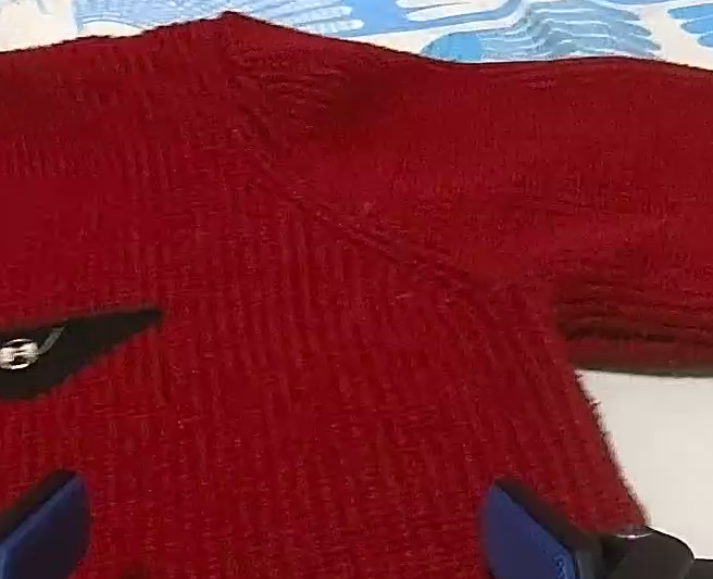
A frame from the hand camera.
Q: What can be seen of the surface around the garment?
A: It's laid out flat, with blue-and-white patterned material behind it and a plain white area at the right.
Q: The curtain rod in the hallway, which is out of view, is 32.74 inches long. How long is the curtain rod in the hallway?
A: 32.74 inches
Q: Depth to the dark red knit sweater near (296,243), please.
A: 261 millimeters or so.
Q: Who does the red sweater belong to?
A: The photo can't tell.
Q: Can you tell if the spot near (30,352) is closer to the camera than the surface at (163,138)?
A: yes
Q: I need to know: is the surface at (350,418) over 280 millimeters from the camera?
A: no
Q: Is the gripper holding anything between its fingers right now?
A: No, nothing that can be seen.
